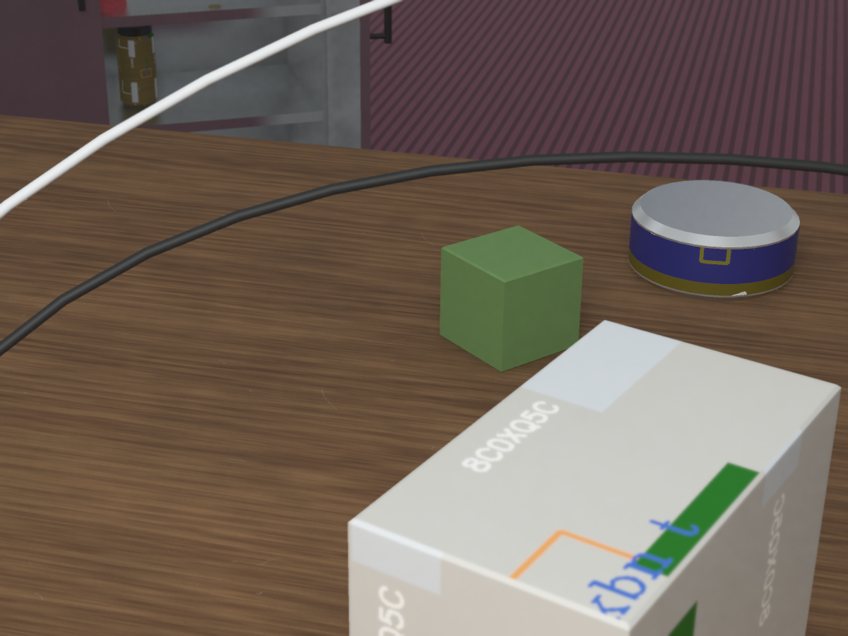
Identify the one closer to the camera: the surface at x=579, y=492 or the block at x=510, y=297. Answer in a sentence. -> The surface at x=579, y=492 and the block at x=510, y=297 differ in depth, and the closer of them is the surface at x=579, y=492.
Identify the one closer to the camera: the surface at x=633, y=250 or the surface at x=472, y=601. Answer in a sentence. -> The surface at x=633, y=250 and the surface at x=472, y=601 differ in depth, and the closer of them is the surface at x=472, y=601.
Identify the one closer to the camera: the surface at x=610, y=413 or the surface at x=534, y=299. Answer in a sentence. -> The surface at x=610, y=413 and the surface at x=534, y=299 differ in depth, and the closer of them is the surface at x=610, y=413.
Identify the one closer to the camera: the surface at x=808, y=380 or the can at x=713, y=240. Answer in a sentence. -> The surface at x=808, y=380 and the can at x=713, y=240 differ in depth, and the closer of them is the surface at x=808, y=380.
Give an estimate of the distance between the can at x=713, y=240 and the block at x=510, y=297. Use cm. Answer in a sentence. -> The straight-line distance between the can at x=713, y=240 and the block at x=510, y=297 is 12.8 cm.
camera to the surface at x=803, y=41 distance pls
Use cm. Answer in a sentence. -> The surface at x=803, y=41 appears at a camera distance of 363.2 cm.
